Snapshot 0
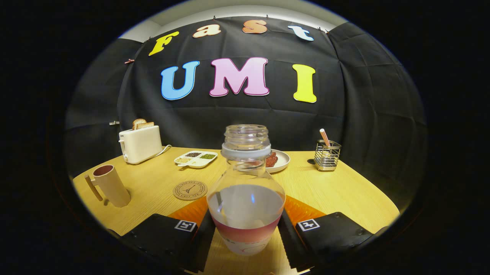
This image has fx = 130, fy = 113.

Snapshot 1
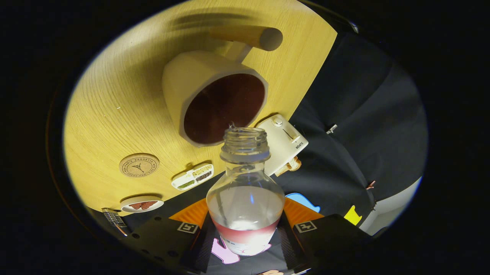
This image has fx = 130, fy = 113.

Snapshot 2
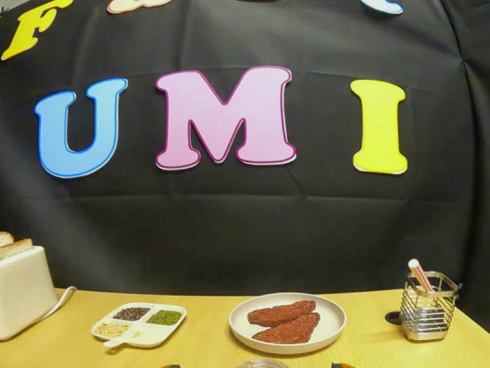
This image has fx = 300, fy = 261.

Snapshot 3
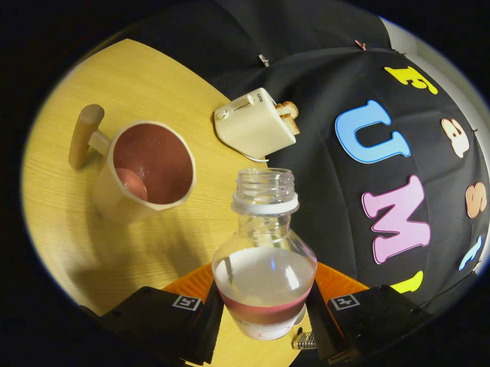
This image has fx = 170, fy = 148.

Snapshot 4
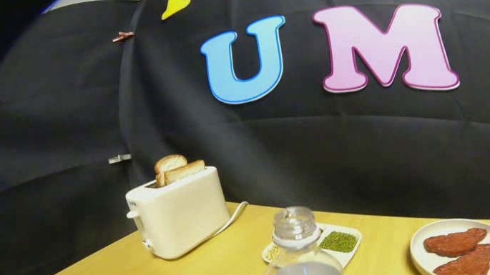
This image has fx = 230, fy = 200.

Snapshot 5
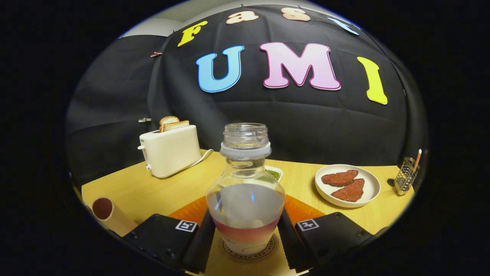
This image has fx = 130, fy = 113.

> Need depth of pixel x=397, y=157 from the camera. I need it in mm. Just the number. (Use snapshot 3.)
459
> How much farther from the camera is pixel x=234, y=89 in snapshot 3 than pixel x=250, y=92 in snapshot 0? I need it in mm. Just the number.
224
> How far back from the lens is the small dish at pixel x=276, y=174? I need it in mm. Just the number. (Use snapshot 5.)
330
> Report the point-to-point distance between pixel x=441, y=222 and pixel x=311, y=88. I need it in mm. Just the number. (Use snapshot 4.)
469
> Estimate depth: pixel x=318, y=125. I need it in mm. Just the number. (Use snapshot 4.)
582
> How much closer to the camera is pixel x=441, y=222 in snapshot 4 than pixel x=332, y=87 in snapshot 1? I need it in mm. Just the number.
383
